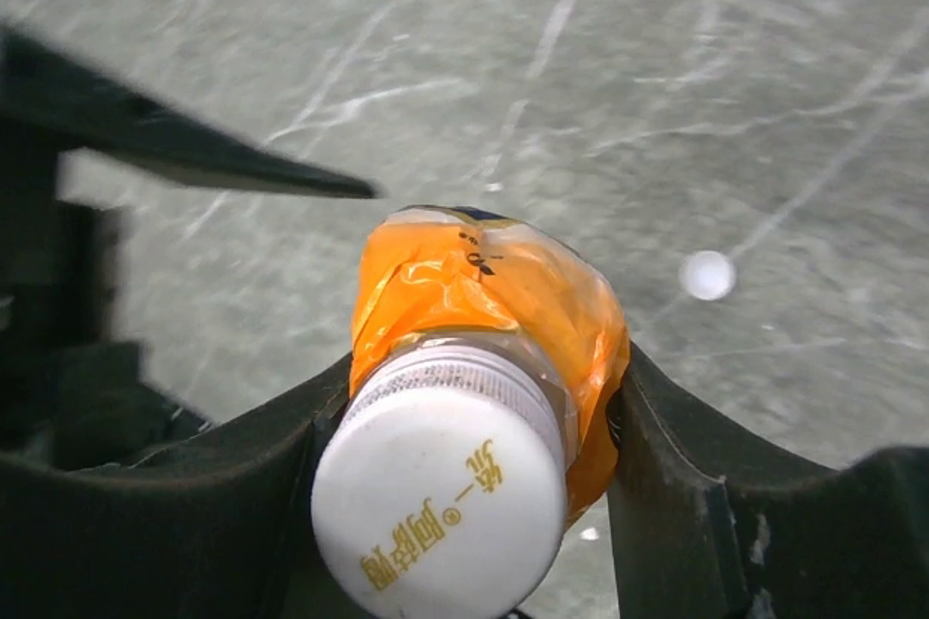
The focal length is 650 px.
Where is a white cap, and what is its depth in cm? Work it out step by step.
Pixel: (439, 477)
Edges: (314, 482), (563, 482)
Size in the image = 563 − 314 = 249 px
Physical size ≈ 3.1 cm
Distance = focal length × physical size ÷ size in the image = 650 × 3.1 ÷ 249 = 8.1 cm
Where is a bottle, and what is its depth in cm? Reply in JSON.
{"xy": [471, 455], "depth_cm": 7.9}
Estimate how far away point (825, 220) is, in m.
0.41
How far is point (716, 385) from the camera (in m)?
0.42
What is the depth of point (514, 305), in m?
0.11
